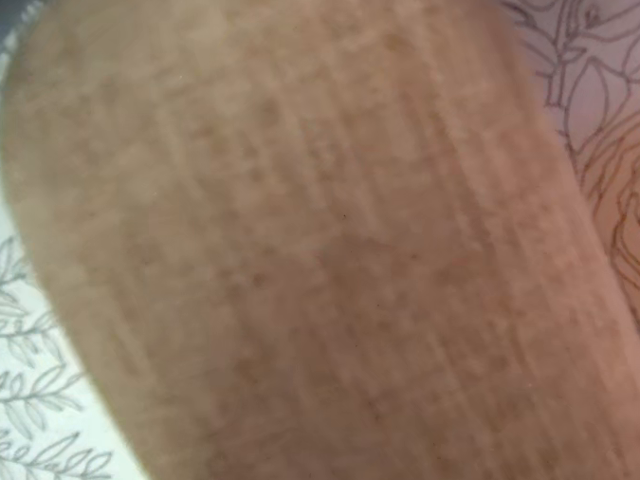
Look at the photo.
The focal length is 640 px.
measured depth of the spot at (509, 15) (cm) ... 8
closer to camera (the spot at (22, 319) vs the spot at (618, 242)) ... spot at (618, 242)
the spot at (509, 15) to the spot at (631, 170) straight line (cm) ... 3
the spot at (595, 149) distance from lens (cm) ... 8
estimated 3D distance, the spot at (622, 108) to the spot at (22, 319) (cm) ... 9
